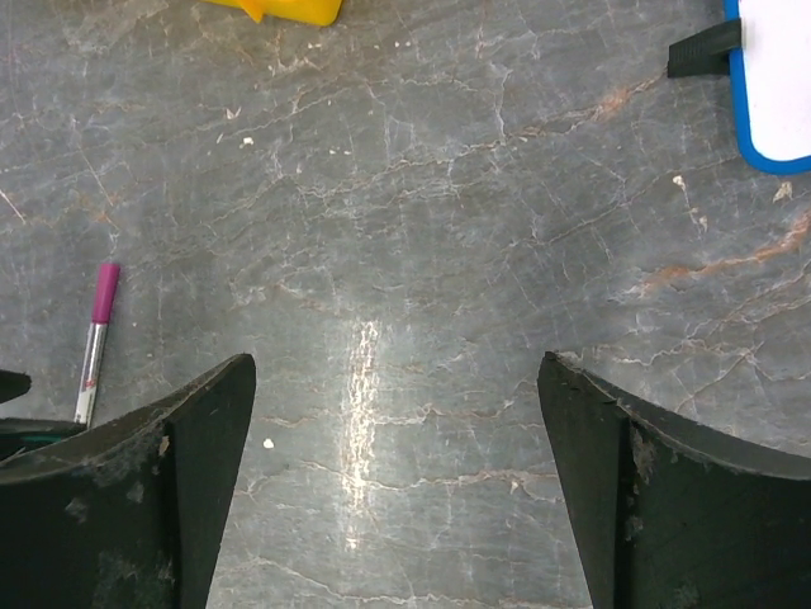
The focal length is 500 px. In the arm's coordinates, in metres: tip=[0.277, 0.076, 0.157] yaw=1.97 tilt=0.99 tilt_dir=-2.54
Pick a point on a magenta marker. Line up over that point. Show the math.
Magenta marker: at (108, 272)
Going straight down, the gripper lands at: (472, 355)
Offset right in the image: about -0.262 m
Offset up in the image: about 0.062 m
Image right, in the arm's axes = (cos(yaw), sin(yaw)) = (cos(1.97), sin(1.97)) = (-0.389, 0.921)
Image up, in the arm's axes = (-sin(yaw), cos(yaw)) = (-0.921, -0.389)
Move = offset right * image right + offset up * image up = -0.262 * (-0.389, 0.921) + 0.062 * (-0.921, -0.389) = (0.045, -0.265) m
Target = tip + move = (0.277, 0.076) + (0.045, -0.265) = (0.322, -0.189) m
Length of the move = sqrt(0.045^2 + (-0.265)^2) = 0.269 m
Lined up already (within 0.02 m)? 0.269 >= 0.02, so no
